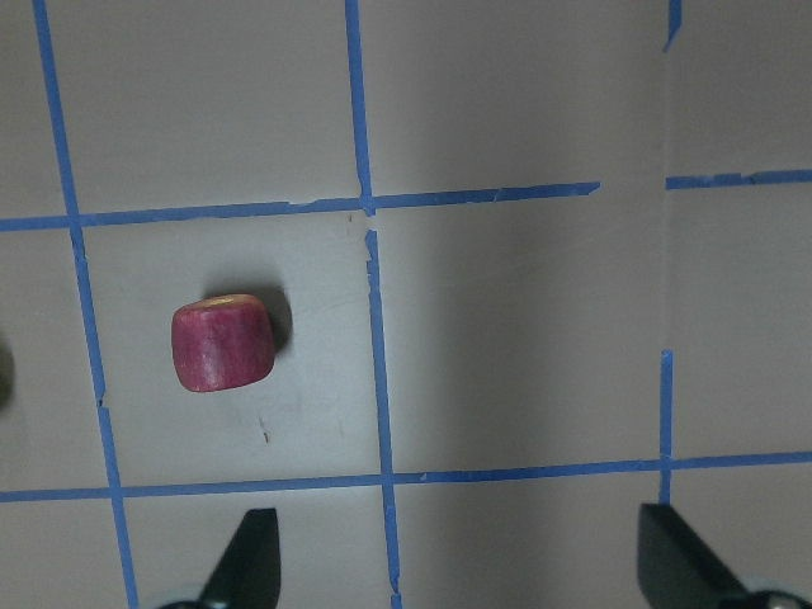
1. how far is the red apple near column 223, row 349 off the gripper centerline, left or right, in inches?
left: 5.8in
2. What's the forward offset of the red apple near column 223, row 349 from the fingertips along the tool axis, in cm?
26.3cm
